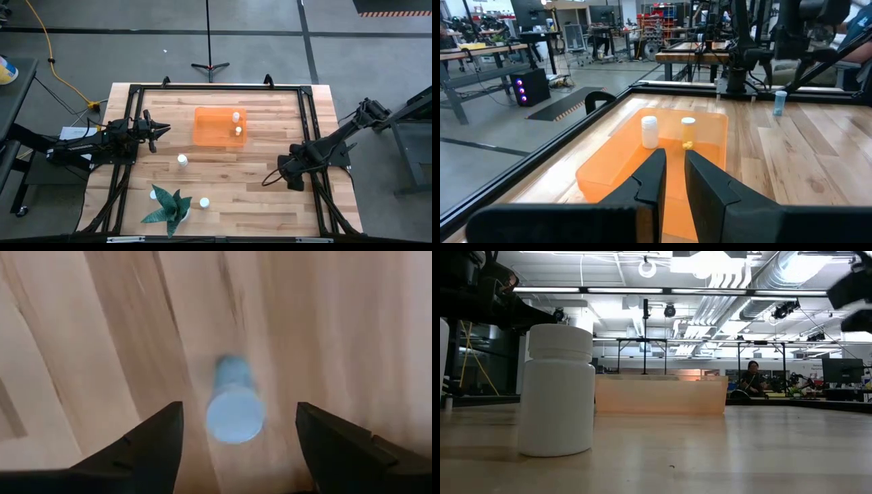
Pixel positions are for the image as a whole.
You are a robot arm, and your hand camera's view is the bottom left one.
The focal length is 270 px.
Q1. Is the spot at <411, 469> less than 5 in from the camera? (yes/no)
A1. yes

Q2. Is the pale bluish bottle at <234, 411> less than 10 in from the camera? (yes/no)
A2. yes

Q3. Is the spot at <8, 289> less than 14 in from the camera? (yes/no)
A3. yes

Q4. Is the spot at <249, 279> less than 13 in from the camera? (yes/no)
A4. yes

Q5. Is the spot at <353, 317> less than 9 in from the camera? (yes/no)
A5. yes

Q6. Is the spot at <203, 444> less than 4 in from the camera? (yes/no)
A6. no

